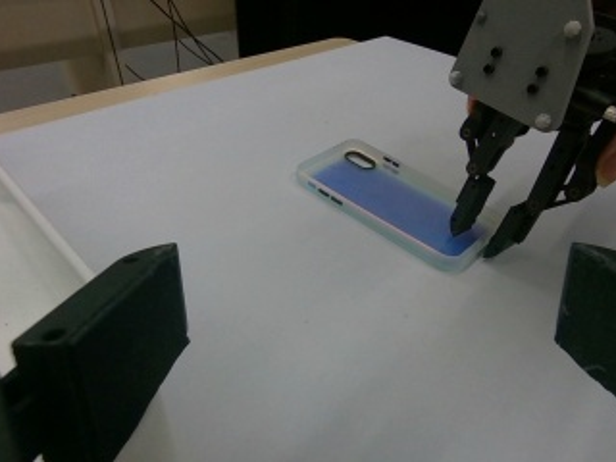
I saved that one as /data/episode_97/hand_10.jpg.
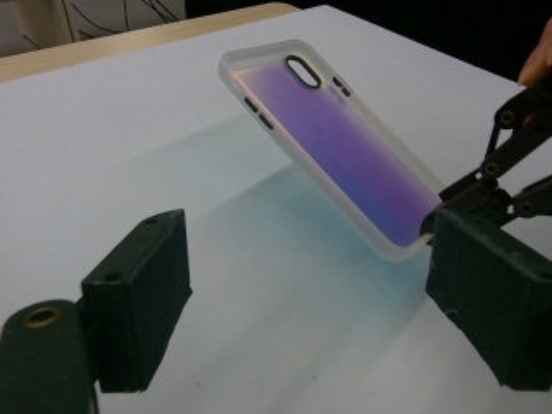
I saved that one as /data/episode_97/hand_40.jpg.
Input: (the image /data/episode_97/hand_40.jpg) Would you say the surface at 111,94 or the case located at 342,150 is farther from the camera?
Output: the surface at 111,94
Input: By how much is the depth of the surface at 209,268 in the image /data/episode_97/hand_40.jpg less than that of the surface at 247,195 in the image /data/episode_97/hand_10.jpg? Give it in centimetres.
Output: 9 cm
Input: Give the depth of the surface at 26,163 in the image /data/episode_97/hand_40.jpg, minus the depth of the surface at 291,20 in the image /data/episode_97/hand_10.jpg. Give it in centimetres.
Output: -117 cm
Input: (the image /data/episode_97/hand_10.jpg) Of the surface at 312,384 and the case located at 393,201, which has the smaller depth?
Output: the surface at 312,384
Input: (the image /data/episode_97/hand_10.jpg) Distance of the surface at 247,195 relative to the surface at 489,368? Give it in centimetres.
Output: 20 cm
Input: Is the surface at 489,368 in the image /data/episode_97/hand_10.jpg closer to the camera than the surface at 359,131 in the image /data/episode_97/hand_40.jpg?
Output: yes
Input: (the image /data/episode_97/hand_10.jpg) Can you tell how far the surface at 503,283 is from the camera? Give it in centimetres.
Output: 25 cm
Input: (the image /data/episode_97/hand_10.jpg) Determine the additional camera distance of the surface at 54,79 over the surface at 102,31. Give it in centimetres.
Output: 55 cm
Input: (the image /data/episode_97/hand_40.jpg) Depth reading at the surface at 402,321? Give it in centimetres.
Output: 21 cm
